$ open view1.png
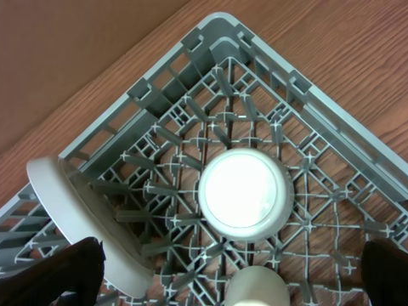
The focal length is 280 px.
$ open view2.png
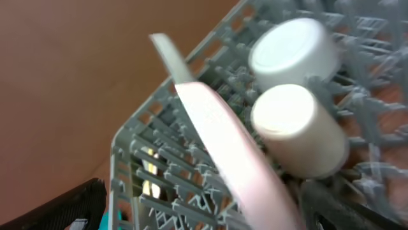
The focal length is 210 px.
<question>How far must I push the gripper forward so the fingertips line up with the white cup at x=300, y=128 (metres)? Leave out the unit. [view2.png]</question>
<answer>0.074</answer>
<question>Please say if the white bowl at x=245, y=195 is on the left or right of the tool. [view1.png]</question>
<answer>right</answer>
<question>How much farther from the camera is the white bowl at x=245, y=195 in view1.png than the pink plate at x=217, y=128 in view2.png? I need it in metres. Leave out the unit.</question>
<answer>0.127</answer>
